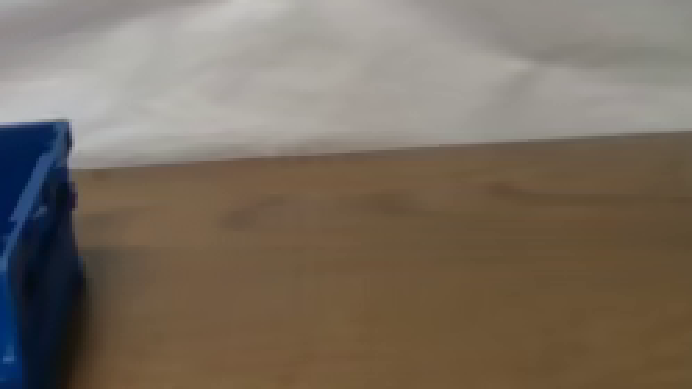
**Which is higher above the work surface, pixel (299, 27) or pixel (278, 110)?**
pixel (299, 27)

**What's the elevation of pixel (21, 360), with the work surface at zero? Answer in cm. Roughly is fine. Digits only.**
4

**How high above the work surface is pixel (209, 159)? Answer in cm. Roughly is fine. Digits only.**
0

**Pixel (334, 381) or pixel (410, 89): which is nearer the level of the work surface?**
pixel (334, 381)

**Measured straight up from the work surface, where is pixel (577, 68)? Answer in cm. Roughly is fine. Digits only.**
5

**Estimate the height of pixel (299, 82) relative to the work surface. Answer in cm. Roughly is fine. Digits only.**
5

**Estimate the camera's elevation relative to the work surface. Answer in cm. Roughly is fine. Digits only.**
24

